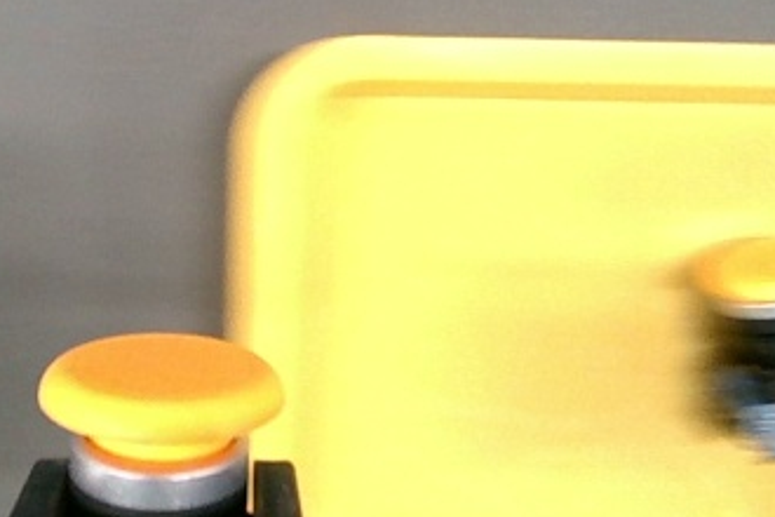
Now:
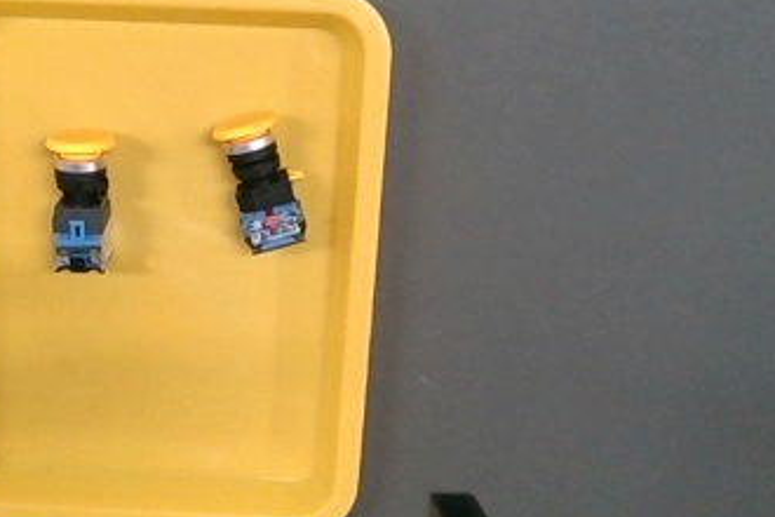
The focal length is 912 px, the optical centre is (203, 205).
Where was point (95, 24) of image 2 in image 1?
[516, 106]
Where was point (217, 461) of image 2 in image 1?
out of view
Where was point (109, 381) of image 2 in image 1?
out of view
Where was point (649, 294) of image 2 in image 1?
out of view
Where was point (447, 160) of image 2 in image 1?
out of view
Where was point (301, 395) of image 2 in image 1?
out of view
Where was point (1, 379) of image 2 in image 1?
out of view
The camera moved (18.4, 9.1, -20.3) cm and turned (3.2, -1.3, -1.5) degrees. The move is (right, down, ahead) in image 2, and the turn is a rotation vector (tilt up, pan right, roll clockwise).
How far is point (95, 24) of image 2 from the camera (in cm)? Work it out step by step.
Same point in image 1: (516, 106)
Lens distortion: small
Without the rotation = (516, 106) rotated by (-3.2, 1.3, 1.5) degrees = (540, 165)
Parallax in x = 540 - 95 = 445 px
Pixels from centre = 540 - 203 = 337 px
Depth = (focal length * move right - pixels from centre * move ahead) / parallax = (912 * 18.4 - 337 * (-20.3)) / 445 = (16780.8 - (-6841.1)) / 445 = 23621.9 / 445 = 53.1 cm
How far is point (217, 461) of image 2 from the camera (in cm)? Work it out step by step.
Same point in image 1: out of view, so can't triangulate
Estimated depth ~ 58.6 cm
